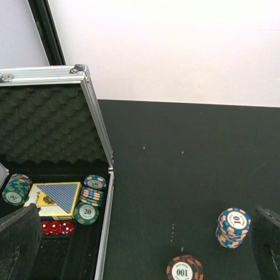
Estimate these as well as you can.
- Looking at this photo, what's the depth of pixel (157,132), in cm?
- Roughly 54.8 centimetres.
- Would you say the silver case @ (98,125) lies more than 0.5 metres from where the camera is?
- No.
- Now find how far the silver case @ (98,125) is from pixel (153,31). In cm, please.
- Roughly 30.1 centimetres.
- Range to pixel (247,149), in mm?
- Roughly 493 millimetres.
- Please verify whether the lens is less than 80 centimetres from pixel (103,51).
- Yes.
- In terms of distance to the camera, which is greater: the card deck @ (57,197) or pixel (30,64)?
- Pixel (30,64).
